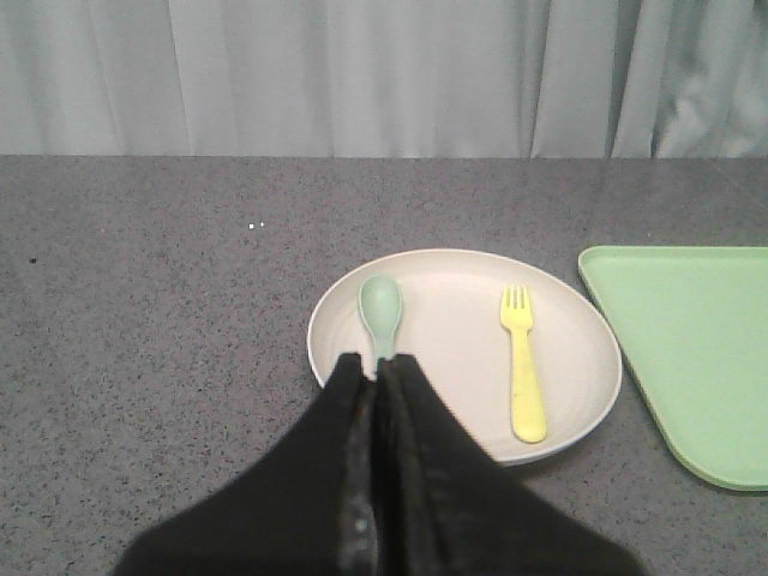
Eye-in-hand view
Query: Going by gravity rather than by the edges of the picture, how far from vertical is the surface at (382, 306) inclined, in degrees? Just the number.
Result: 74
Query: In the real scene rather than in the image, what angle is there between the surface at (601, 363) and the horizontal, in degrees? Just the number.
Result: 53
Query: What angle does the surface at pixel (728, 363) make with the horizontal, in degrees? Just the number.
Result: 2
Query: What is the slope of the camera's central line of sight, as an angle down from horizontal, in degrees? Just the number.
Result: 36
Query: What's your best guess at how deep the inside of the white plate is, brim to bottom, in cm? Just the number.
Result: 3
